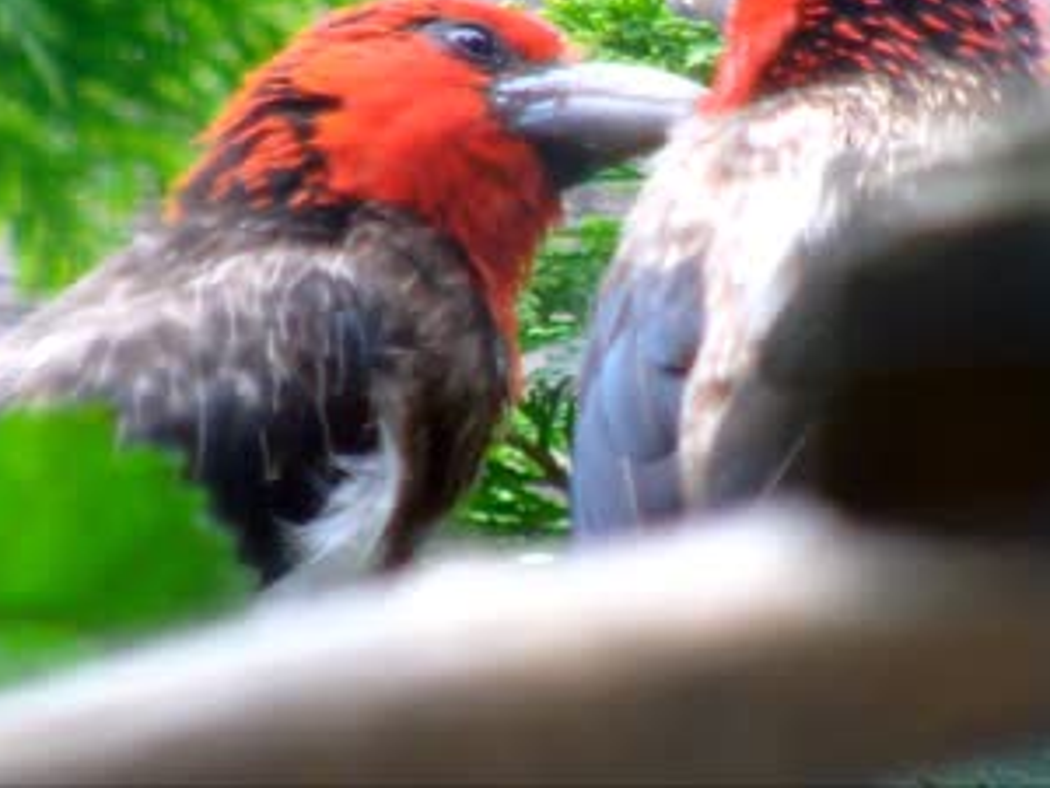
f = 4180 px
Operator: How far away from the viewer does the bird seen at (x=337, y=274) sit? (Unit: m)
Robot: Estimated at 0.54 m.
